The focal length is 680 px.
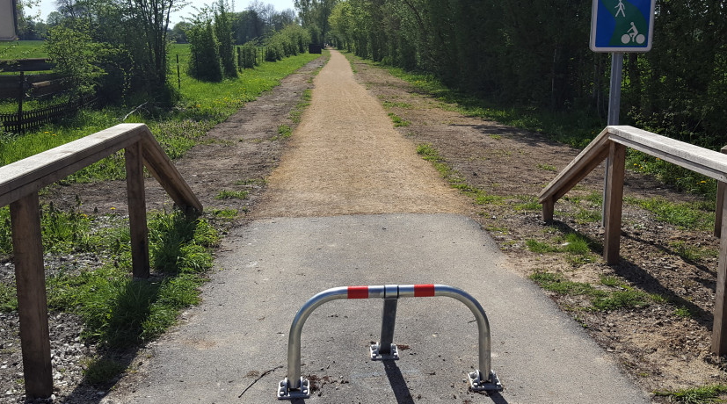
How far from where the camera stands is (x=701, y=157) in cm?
426

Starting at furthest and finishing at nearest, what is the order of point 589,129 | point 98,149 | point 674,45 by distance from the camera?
point 589,129
point 674,45
point 98,149

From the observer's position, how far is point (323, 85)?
1231 inches

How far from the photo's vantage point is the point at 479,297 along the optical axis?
5.16 meters

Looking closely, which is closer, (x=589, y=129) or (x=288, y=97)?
(x=589, y=129)

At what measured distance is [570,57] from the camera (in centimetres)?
1794

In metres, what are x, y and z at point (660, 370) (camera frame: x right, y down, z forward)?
(1.76, 1.00, 3.98)

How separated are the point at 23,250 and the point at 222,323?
5.13ft

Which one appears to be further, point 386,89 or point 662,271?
point 386,89

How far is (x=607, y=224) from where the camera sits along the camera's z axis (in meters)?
5.91

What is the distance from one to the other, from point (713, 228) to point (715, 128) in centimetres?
390

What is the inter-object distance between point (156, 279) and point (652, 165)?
26.9 ft

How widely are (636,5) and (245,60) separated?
40.3 m

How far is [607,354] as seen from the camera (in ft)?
13.8

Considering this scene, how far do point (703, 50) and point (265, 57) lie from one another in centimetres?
5294

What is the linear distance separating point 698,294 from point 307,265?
3196mm

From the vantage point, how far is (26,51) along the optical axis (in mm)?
14417

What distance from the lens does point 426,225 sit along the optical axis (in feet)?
23.9

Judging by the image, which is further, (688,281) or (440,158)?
(440,158)

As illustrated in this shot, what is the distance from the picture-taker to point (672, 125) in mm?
11313

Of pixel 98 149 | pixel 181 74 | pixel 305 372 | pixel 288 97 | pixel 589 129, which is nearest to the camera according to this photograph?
pixel 305 372

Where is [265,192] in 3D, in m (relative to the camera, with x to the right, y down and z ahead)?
(-1.29, -0.12, 9.04)

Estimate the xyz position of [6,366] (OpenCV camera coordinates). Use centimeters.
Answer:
(-212, 98, 410)
